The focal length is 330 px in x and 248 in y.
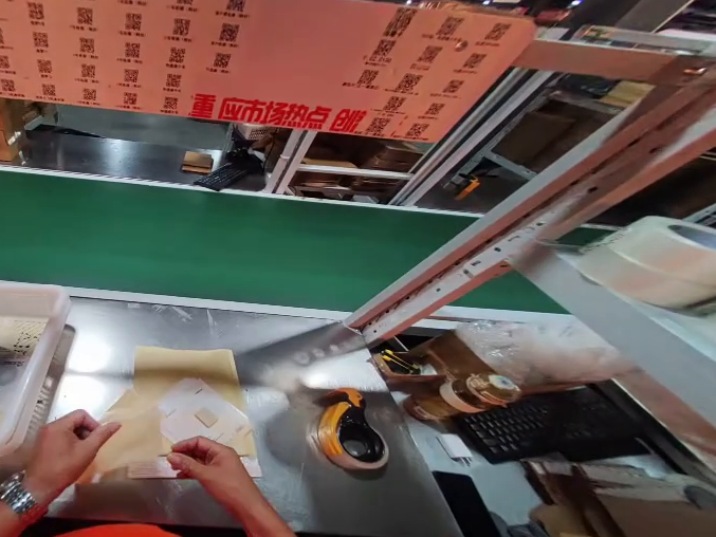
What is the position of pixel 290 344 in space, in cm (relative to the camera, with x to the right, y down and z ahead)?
(-15.5, 27.4, 95.6)

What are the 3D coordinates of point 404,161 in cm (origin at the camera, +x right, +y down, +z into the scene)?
(18.6, -67.6, 200.9)

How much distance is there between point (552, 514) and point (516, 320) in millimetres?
540

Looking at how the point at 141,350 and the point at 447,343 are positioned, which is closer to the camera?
the point at 141,350

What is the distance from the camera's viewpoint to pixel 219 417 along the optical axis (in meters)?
0.633

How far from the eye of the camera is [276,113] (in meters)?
0.447

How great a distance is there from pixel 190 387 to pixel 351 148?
1775mm

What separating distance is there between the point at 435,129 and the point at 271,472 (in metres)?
0.789

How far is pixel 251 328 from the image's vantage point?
0.916 meters

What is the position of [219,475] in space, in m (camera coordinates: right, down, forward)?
(-0.153, 0.359, 0.409)

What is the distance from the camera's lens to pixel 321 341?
101.5 centimetres

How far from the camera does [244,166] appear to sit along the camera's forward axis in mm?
1718

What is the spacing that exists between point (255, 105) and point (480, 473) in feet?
3.655

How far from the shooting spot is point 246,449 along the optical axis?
0.647 meters

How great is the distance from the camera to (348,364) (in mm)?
981

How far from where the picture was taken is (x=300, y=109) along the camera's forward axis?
45.7 cm

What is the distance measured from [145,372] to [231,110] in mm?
659

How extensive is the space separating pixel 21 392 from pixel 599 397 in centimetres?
159.2

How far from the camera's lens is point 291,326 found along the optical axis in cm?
101.6
